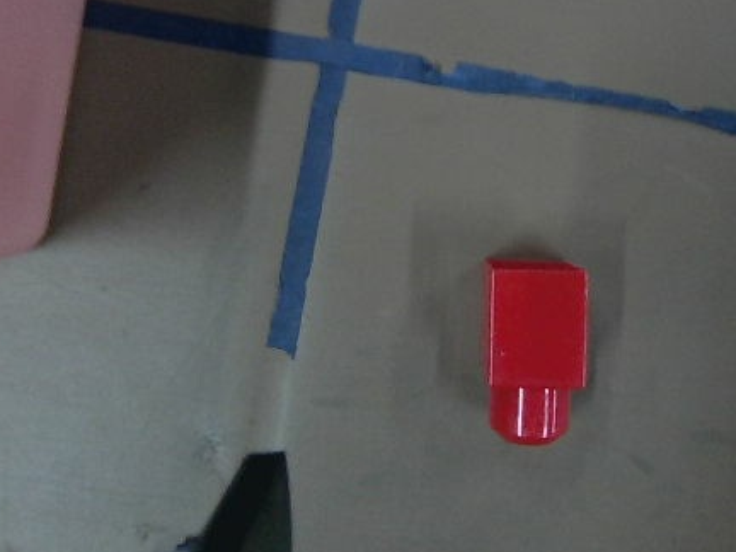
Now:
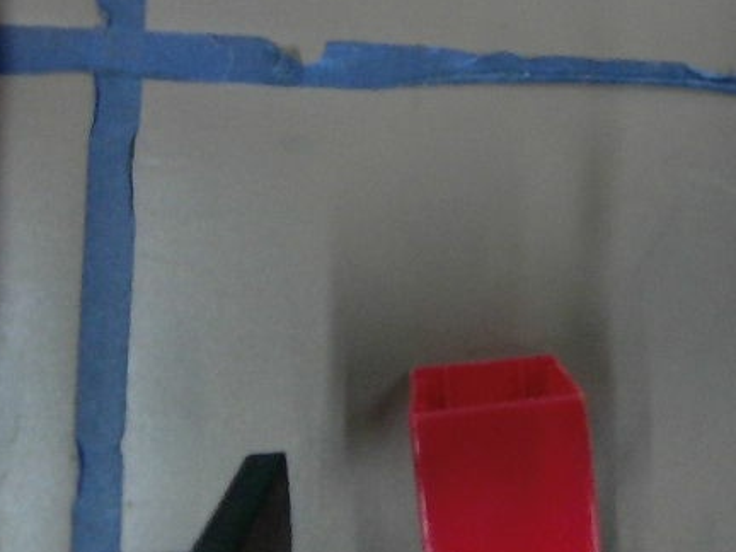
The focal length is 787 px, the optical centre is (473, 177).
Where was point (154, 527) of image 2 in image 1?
[318, 334]
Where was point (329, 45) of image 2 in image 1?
[459, 64]
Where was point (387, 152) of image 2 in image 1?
[484, 130]
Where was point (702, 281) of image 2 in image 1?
[663, 232]
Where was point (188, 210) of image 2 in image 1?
[364, 149]
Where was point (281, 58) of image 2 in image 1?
[431, 69]
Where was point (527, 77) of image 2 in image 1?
[572, 96]
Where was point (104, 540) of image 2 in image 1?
[288, 338]
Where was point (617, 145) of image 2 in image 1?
[621, 143]
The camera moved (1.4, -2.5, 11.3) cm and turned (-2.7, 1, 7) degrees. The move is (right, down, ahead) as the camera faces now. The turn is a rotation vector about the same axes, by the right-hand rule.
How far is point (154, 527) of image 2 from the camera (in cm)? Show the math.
Same point in image 1: (318, 334)
Lens distortion: small
With the camera's turn undone = (318, 334) rotated by (2.7, -1, -7) degrees = (323, 315)
Parallax in y = 315 − 527 = -212 px
Pixels from centre = 315 − 177 = 138 px
Depth = (focal length × move down − pixels from centre × move ahead) ÷ parallax = (787 × (-2.5) − 138 × 11.3) ÷ (-212) = (-1967.5 − 1559.4) ÷ (-212) = -3526.9 ÷ (-212) = 16.6 cm
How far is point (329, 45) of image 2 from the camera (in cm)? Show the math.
Same point in image 1: (459, 64)
Lens distortion: small
With the camera's turn undone = (459, 64) rotated by (2.7, -1, -7) degrees = (429, 29)
Parallax in x = 429 − 329 = 100 px
Pixels from centre = 429 − 473 = -44 px
Depth = (focal length × move right − pixels from centre × move ahead) ÷ parallax = (787 × 1.4 − (-44) × 11.3) ÷ 100 = (1101.8 − (-497.2)) ÷ 100 = 1599 ÷ 100 = 16.0 cm
